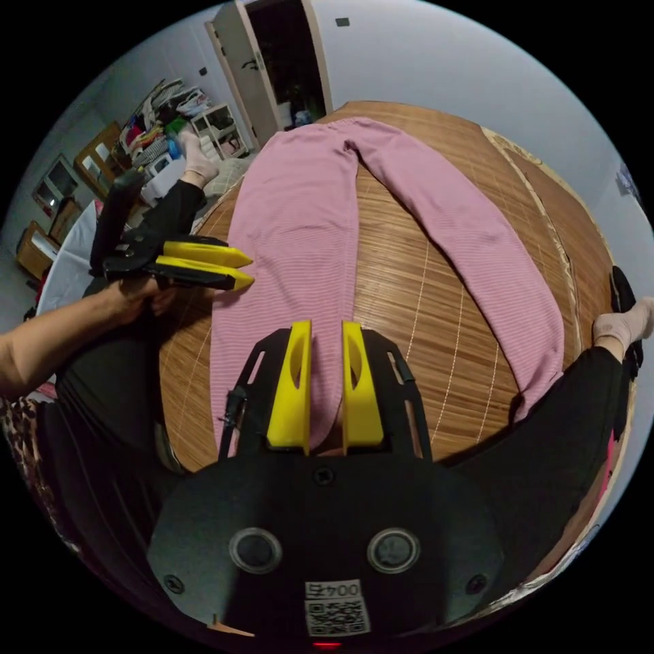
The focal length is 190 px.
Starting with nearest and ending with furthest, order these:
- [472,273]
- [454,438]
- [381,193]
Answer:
[454,438] < [472,273] < [381,193]

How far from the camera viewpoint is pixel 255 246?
0.905ft

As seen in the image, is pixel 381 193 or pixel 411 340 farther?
pixel 381 193

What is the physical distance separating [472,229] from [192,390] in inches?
20.65

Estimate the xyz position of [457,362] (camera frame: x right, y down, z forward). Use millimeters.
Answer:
(156, 38, 196)

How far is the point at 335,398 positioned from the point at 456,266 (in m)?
0.244

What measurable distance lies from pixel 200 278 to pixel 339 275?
0.175 metres

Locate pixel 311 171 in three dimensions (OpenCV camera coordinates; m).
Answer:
(-0.035, -0.349, 0.330)

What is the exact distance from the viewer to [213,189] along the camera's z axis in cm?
46.4

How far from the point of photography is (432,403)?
18.7 centimetres

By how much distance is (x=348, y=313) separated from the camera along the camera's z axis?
22.4 cm

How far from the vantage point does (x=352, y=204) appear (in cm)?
28.4

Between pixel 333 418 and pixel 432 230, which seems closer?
pixel 333 418

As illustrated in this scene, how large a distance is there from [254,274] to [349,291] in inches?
5.50

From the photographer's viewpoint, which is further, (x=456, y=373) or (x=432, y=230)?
(x=432, y=230)

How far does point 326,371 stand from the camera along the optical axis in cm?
20.8

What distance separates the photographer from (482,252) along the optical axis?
0.232m

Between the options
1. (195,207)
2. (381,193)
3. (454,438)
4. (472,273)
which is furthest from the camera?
(195,207)

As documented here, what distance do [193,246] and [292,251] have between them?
14.2 centimetres

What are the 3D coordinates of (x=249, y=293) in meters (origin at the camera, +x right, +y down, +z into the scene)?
(-0.109, -0.052, 0.250)

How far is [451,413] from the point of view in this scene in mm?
181

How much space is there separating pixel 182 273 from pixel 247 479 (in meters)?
0.229

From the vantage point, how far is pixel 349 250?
254mm
